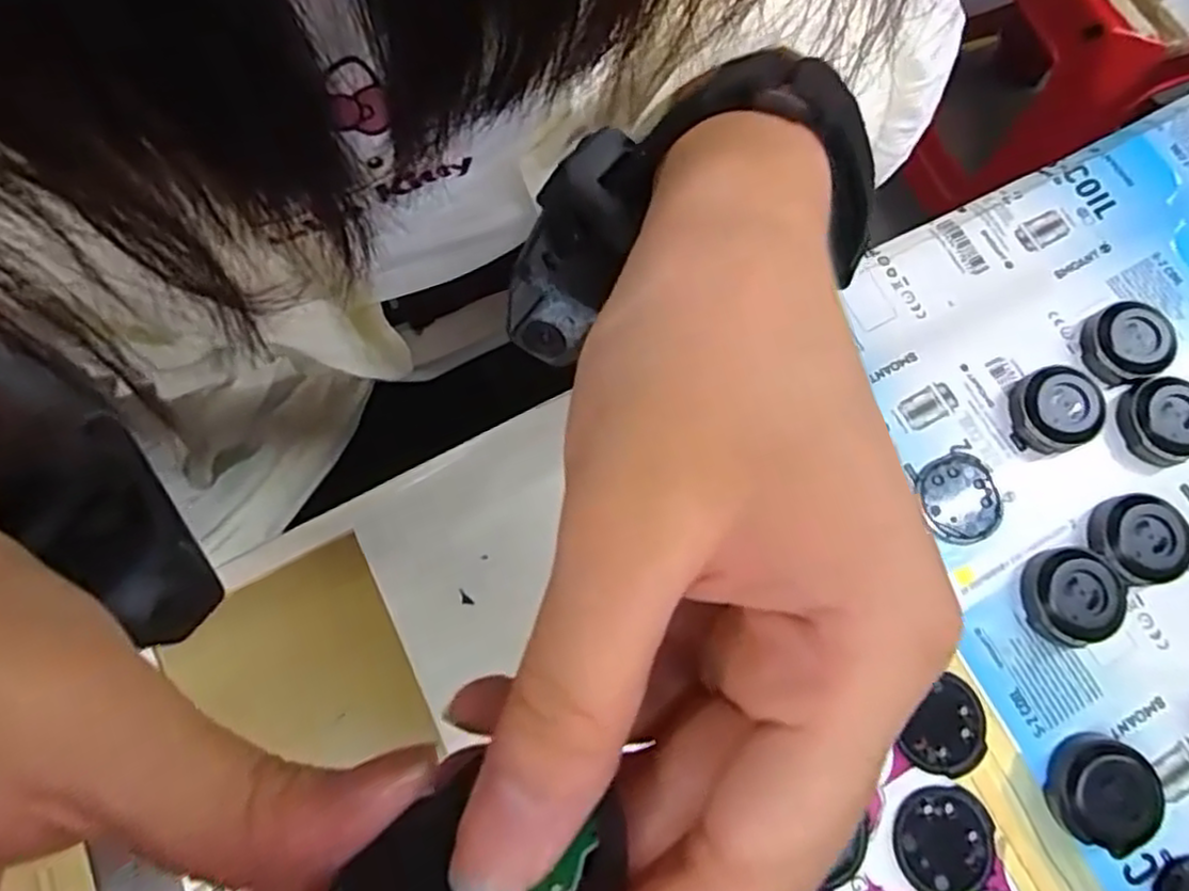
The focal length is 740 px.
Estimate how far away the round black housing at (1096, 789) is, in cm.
22.1
